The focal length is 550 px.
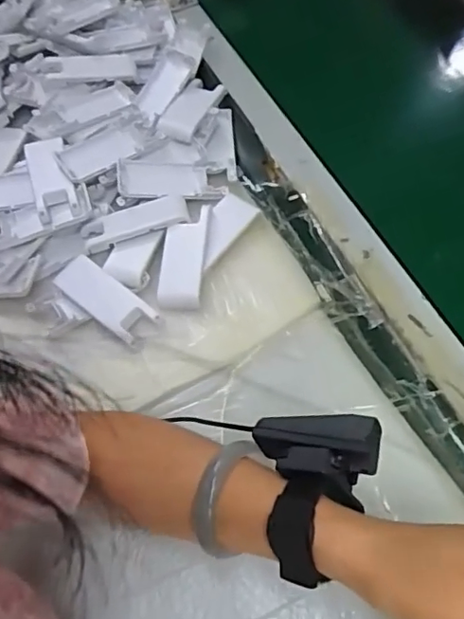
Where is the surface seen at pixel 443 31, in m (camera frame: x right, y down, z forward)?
(0.329, -0.431, 0.888)

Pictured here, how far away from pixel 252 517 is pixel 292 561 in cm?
4.5

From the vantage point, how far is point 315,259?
0.526m

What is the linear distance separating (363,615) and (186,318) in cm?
26.6

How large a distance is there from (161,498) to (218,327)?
0.568 ft

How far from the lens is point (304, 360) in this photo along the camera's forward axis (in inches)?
18.34

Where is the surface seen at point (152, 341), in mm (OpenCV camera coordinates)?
(-68, 28, 477)

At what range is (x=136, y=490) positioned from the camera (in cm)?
35.1

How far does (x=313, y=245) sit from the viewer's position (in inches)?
21.18

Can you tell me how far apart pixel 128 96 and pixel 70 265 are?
22.2 centimetres

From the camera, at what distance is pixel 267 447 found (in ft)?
1.067

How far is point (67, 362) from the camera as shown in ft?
1.543

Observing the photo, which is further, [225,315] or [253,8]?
[253,8]

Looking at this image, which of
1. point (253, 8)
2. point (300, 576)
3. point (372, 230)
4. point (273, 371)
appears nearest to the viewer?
point (300, 576)

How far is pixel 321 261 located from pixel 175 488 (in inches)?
10.67

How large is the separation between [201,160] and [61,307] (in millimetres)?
200

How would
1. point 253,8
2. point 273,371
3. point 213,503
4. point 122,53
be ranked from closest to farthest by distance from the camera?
1. point 213,503
2. point 273,371
3. point 122,53
4. point 253,8

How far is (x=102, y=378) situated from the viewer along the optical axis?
46.8 cm

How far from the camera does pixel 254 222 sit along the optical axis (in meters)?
0.530

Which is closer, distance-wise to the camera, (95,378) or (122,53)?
(95,378)

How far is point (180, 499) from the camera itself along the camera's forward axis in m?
0.341

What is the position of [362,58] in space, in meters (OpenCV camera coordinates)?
(0.217, -0.418, 0.950)

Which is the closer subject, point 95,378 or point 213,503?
point 213,503
